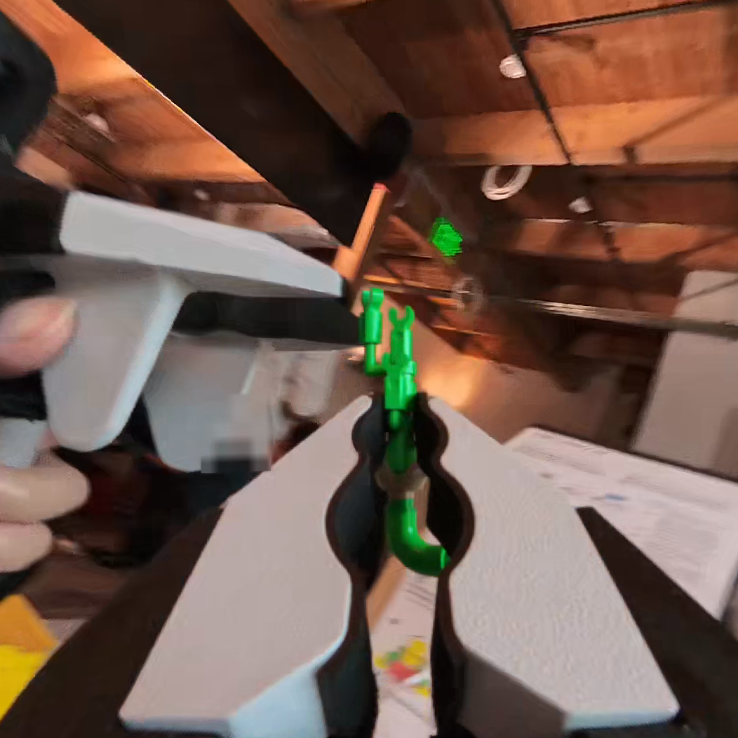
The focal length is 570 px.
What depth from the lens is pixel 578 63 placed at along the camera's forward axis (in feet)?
10.566

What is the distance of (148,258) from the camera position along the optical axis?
0.450 feet

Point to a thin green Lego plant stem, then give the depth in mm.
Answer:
[396, 355], 135 mm

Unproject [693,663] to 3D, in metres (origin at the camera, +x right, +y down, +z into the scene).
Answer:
(0.040, 0.036, 0.062)

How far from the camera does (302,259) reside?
0.464 feet

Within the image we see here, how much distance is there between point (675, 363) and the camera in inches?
175.51

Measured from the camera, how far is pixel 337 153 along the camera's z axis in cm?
384.4

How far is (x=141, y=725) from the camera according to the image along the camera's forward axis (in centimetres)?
6.0

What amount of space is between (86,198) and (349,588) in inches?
4.40

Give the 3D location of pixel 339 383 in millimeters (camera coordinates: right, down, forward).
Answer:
(-129, 101, 2921)

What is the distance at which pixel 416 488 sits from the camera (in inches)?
5.09

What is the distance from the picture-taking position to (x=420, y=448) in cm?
12.8
